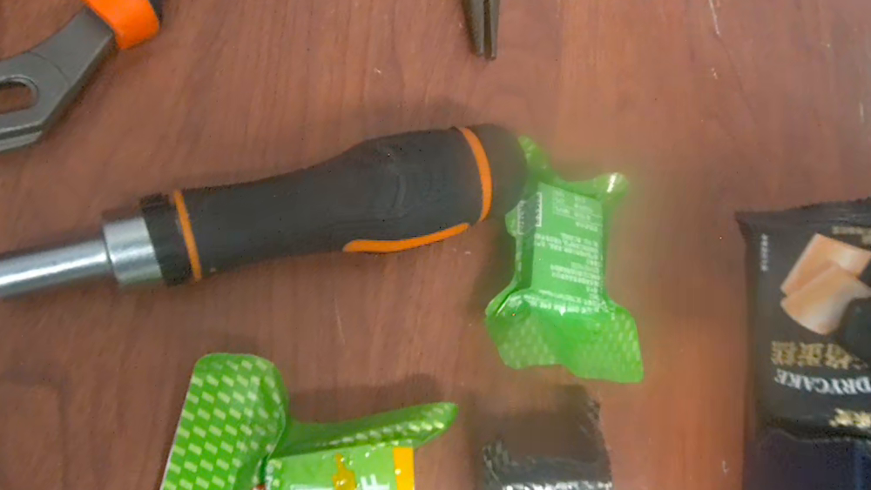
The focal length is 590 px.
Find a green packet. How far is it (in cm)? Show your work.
Position in the image: (554, 318)
Edges: (560, 365), (585, 180)
Apparent size = sqrt((585 - 560)^2 + (365 - 180)^2) = 187 px
Actual size ≈ 7.1 cm
Distance = focal length * actual size / apparent size = 590 * 7.1 / 187 = 22.4 cm
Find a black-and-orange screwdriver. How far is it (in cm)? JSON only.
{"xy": [409, 187], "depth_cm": 18.0}
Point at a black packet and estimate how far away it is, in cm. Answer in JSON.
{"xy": [821, 397], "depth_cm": 20.1}
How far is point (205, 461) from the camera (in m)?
0.16
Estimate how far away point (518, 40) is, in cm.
26.0
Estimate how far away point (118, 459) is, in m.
0.16
